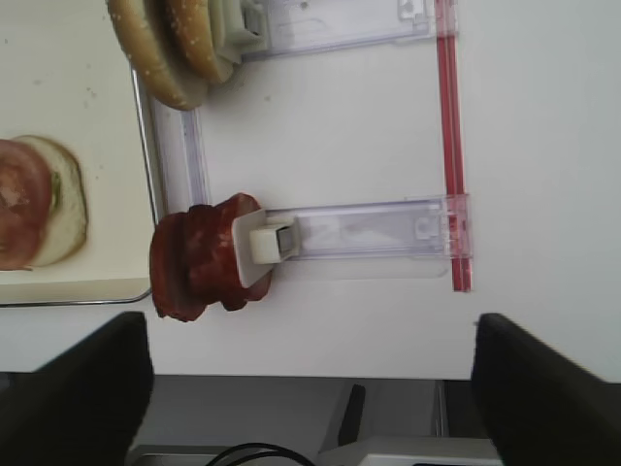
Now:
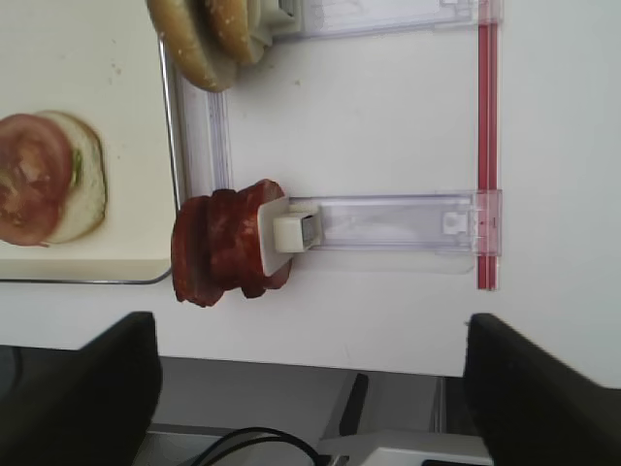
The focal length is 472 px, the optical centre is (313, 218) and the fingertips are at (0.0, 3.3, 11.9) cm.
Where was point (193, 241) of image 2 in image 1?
[171, 257]
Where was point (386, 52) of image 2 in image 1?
[351, 66]
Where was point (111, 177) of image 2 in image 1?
[90, 198]
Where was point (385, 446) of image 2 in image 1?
[374, 452]
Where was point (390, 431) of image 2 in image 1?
[379, 437]
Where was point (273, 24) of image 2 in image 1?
[240, 43]
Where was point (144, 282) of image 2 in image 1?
[127, 301]
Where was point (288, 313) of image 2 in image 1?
[271, 324]
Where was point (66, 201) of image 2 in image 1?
[47, 224]
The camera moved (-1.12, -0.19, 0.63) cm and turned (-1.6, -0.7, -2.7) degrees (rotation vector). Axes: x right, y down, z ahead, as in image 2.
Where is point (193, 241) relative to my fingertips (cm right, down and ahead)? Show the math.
In image 1: (171, 257)
Lens distortion: small
Corrected for the turn = (171, 257) rotated by (1.6, 0.7, 2.7) degrees = (176, 237)
Disparity in x = 176 − 193 = -17 px
Pixels from centre = 176 − 313 = -137 px
Depth = (focal length × move right − pixels from centre × move ahead) ÷ disparity = (472 × (-1.12) − (-137) × 0.63) ÷ (-17) = (-528.64 − (-86.31)) ÷ (-17) = -442.33 ÷ (-17) = 26.0 cm
Right of the camera = (x − centre x) × depth ÷ focal length = (193 − 313) × 26.0 ÷ 472 = -6.6 cm
Down from the camera = (y − centre y) × depth ÷ focal length = (241 − 218) × 26.0 ÷ 472 = 1.3 cm
From the fingertips = (right, down, depth) − fingertips = (-6.6, 1.3, 26.0) − (0.0, 3.3, 11.9) = (-6.6, -2.0, 14.1) cm
Between the fingers? no
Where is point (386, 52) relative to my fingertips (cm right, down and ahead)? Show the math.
In image 1: (351, 66)
Lens distortion: small
Corrected for the turn = (351, 66) rotated by (1.6, 0.7, 2.7) degrees = (365, 53)
Disparity in x = 365 − 386 = -21 px
Pixels from centre = 365 − 313 = 52 px
Depth = (focal length × move right − pixels from centre × move ahead) ÷ disparity = (472 × (-1.12) − 52 × 0.63) ÷ (-21) = (-528.64 − 32.76) ÷ (-21) = -561.4 ÷ (-21) = 26.7 cm
Right of the camera = (x − centre x) × depth ÷ focal length = (386 − 313) × 26.7 ÷ 472 = 4.1 cm
Down from the camera = (y − centre y) × depth ÷ focal length = (52 − 218) × 26.7 ÷ 472 = -9.4 cm
From the fingertips = (right, down, depth) − fingertips = (4.1, -9.4, 26.7) − (0.0, 3.3, 11.9) = (4.1, -12.7, 14.8) cm
Between the fingers? no
